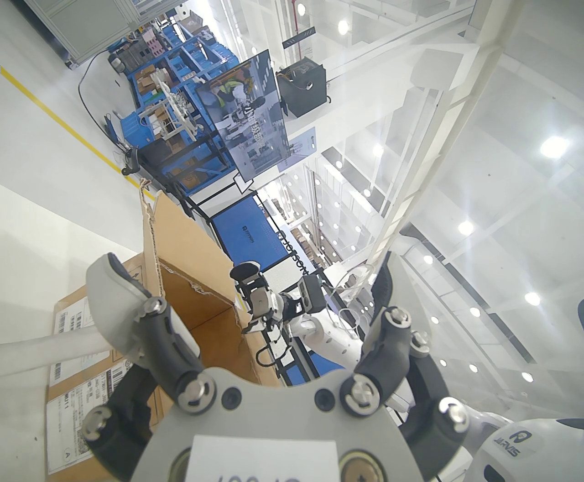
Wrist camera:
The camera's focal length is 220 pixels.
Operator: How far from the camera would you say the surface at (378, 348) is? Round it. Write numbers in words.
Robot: Eight centimetres
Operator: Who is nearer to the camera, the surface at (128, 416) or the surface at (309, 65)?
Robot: The surface at (128, 416)
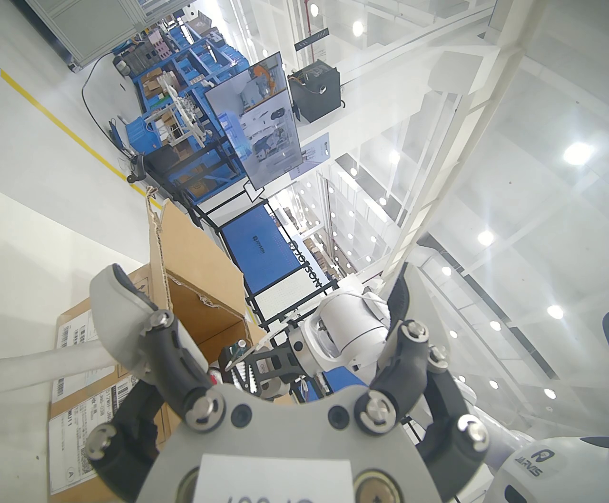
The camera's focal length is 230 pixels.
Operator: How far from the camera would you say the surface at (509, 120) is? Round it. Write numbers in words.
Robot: Three hundred two centimetres
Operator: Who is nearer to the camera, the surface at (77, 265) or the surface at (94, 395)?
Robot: The surface at (94, 395)
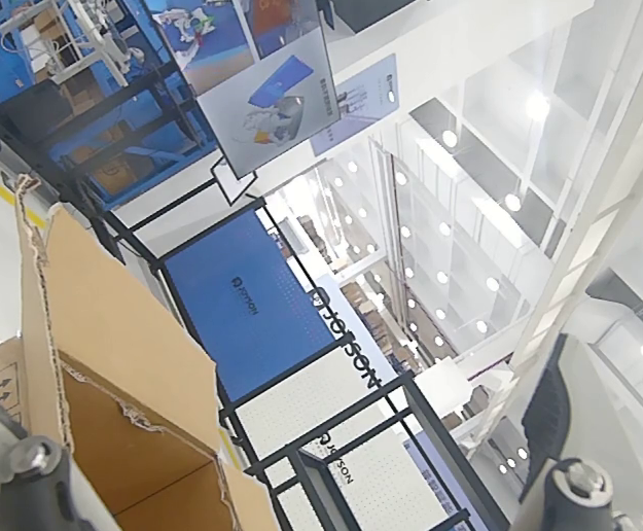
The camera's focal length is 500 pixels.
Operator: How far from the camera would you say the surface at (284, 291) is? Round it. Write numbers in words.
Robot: Three hundred sixty-five centimetres
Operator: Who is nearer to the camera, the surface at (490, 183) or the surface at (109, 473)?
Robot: The surface at (109, 473)
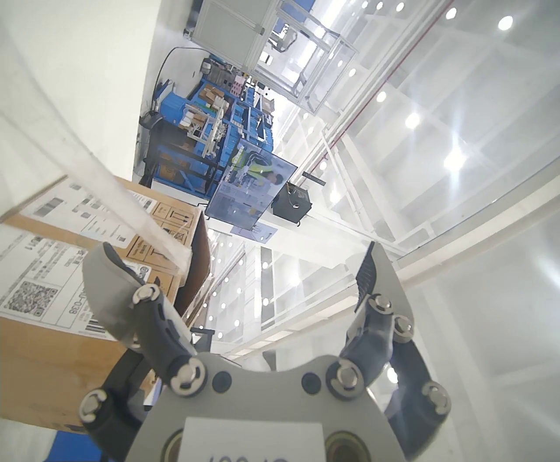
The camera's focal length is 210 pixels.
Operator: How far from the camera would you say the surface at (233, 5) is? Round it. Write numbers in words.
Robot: Two hundred one centimetres
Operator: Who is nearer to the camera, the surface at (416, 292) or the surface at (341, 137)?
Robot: The surface at (416, 292)
